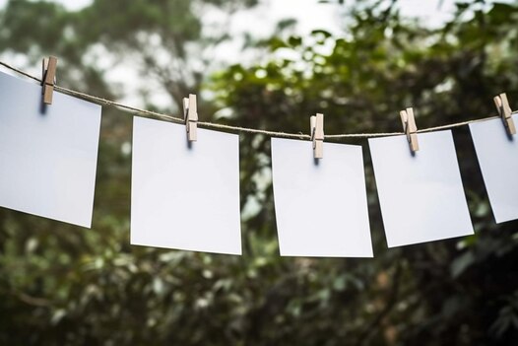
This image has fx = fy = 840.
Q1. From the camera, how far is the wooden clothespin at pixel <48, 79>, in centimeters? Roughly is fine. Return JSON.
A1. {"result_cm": 108}

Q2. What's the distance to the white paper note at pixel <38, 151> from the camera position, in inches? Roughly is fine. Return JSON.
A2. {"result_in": 42}

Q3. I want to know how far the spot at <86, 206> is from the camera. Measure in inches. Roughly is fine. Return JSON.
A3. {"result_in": 43}

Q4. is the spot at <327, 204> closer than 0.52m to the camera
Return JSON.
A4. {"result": false}

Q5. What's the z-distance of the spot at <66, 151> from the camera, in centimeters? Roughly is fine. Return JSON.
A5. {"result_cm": 108}

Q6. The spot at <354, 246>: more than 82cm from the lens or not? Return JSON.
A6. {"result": true}

